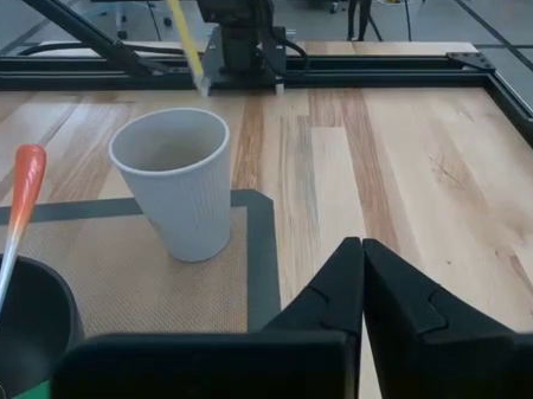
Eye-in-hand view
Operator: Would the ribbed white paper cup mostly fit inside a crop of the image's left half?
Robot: yes
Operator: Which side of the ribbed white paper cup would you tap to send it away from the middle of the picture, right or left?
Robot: right
